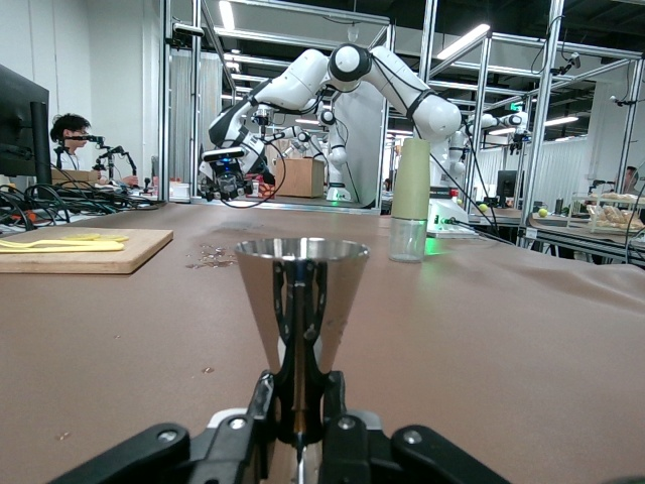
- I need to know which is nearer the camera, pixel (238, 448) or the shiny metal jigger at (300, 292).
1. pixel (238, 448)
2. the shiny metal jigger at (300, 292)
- 1. pixel (238, 448)
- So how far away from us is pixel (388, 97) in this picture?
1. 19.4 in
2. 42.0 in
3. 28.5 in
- 2. 42.0 in
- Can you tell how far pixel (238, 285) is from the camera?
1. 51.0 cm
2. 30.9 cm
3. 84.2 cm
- 1. 51.0 cm
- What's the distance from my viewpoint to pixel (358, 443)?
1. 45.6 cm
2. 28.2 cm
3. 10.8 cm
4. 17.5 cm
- 3. 10.8 cm
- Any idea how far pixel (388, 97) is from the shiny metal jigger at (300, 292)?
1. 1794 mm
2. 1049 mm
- 2. 1049 mm
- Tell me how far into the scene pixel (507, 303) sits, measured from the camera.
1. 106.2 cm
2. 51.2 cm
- 2. 51.2 cm
